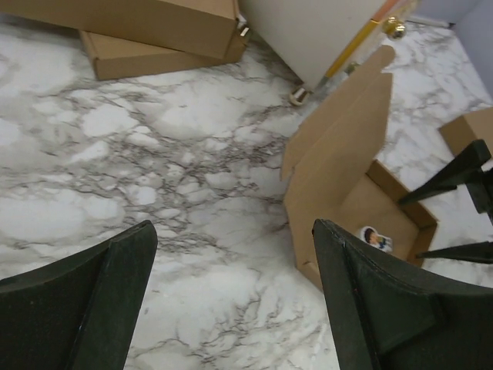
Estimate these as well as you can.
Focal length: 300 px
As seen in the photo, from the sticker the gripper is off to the left.
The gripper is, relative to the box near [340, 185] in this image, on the left.
